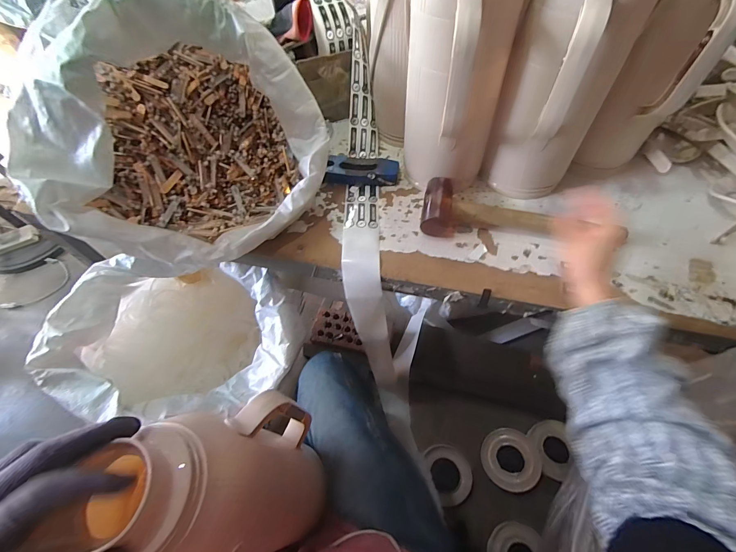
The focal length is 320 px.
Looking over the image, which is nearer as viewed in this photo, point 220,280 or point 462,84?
point 462,84

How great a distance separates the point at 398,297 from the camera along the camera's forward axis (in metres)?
1.167

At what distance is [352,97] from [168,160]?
33.9 centimetres

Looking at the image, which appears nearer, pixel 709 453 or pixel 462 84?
pixel 709 453

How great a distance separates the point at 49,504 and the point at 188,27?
512mm

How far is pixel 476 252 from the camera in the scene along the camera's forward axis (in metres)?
0.485

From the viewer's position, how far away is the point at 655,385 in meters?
0.300

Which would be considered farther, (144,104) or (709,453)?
(144,104)

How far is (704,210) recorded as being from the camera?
51.1 cm

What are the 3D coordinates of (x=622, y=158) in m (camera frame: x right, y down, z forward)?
(0.428, -0.197, 0.546)

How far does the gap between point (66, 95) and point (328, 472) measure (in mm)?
591

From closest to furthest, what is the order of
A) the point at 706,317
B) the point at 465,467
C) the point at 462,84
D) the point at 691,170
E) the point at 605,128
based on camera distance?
the point at 462,84
the point at 706,317
the point at 605,128
the point at 691,170
the point at 465,467

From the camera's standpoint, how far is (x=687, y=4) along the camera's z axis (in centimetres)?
37.2

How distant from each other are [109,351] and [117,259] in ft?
0.568

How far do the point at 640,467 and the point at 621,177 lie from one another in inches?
19.08

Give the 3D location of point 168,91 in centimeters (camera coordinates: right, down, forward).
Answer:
(-33.4, -31.0, 54.4)

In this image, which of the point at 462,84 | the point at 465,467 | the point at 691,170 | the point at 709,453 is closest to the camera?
the point at 709,453

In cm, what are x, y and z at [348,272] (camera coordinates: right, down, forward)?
(-3.0, -0.5, 50.1)

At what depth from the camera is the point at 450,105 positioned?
1.264 ft

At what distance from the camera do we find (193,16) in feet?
1.351

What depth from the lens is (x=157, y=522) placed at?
0.716 ft

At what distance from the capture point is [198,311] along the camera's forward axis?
681 mm

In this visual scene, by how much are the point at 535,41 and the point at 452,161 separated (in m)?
0.170
